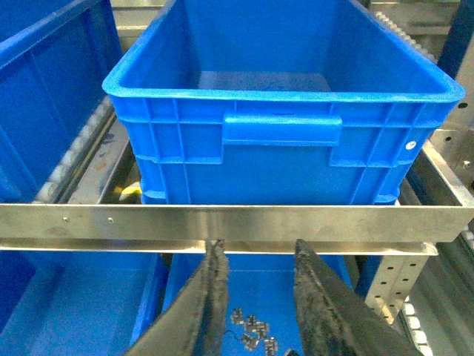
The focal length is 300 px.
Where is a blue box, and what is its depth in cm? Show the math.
Pixel: (255, 101)
Opposite edges: (112, 102), (455, 102)
Size in the image = 455 - 112 = 343 px
Actual size ~ 30.7 cm
Depth = focal length * actual size / size in the image = 300 * 30.7 / 343 = 26.9 cm
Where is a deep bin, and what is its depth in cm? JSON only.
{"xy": [60, 46], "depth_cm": 44.0}
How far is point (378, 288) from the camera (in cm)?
66.0
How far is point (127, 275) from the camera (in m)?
0.86
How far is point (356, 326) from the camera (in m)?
0.06
